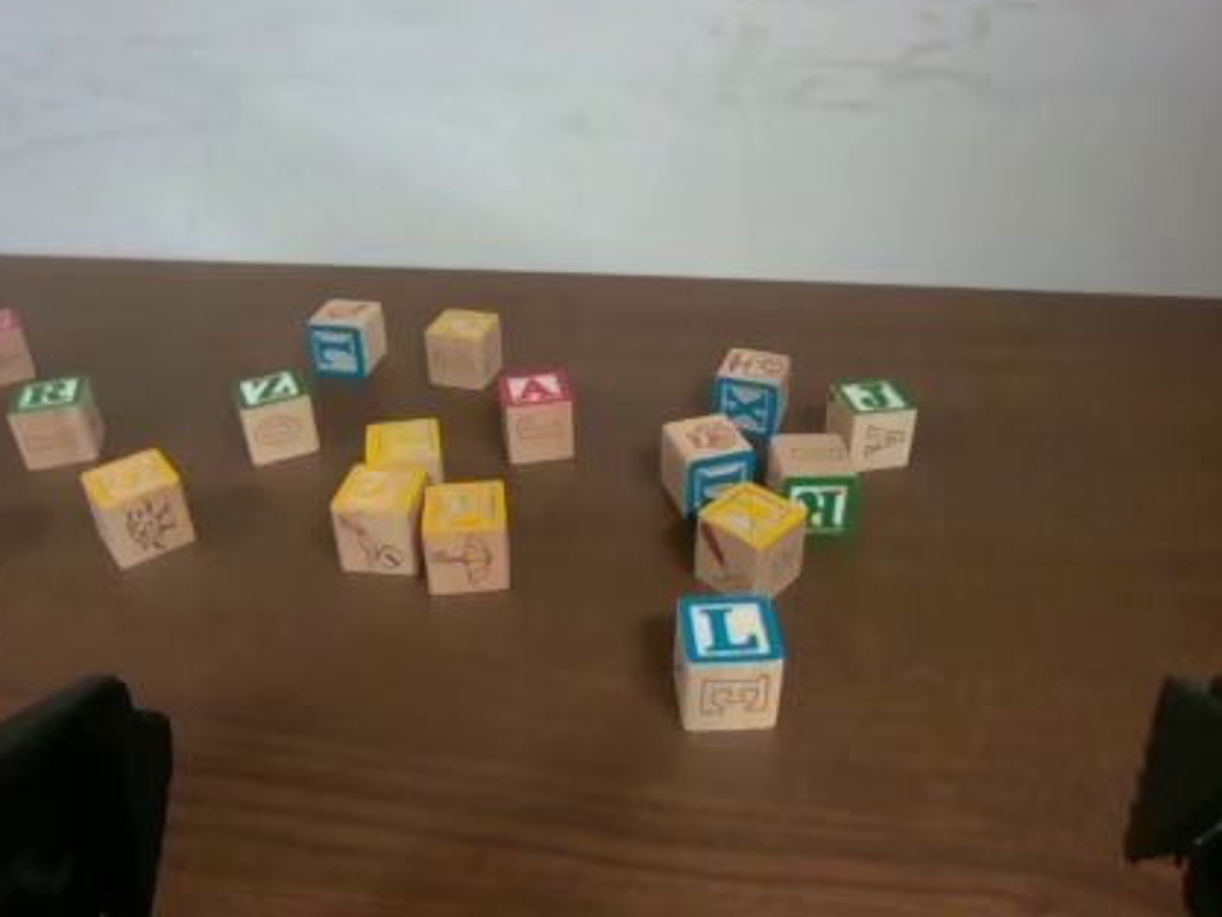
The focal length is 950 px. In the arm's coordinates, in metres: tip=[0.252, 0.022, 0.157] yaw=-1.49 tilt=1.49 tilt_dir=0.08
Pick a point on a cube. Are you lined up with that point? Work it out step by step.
Cube: at (461, 522)
Where the gripper would land if lowered vertically: below the picture
Gap right in the picture ≈ -0.058 m
Gap up in the picture ≈ 0.218 m
Picture right, in the arm's axes = (cos(yaw), sin(yaw)) = (cos(-1.49), sin(-1.49)) = (0.081, -0.997)
Picture up, in the arm's axes = (-sin(yaw), cos(yaw)) = (0.997, 0.081)
Move = gap right × picture right + gap up × picture up = -0.058 × (0.081, -0.997) + 0.218 × (0.997, 0.081) = (0.213, 0.075) m
Target = tip + move = (0.252, 0.022) + (0.213, 0.075) = (0.465, 0.097) m
Length of the move = √(0.213² + 0.075²) = 0.226 m
Lined up (within 0.02 m)? 0.226 ≥ 0.02, so no
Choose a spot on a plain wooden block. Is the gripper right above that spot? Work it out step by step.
Plain wooden block: at (60, 429)
Where the gripper would land if lowered vertically: below the picture
Gap right in the picture ≈ -0.255 m
Gap up in the picture ≈ 0.302 m
Picture right, in the arm's axes = (cos(yaw), sin(yaw)) = (cos(-1.49), sin(-1.49)) = (0.081, -0.997)
Picture up, in the arm's axes = (-sin(yaw), cos(yaw)) = (0.997, 0.081)
Move = gap right × picture right + gap up × picture up = -0.255 × (0.081, -0.997) + 0.302 × (0.997, 0.081) = (0.280, 0.279) m
Target = tip + move = (0.252, 0.022) + (0.280, 0.279) = (0.532, 0.301) m
Length of the move = √(0.280² + 0.279²) = 0.395 m
Lined up (within 0.02 m)? 0.395 ≥ 0.02, so no
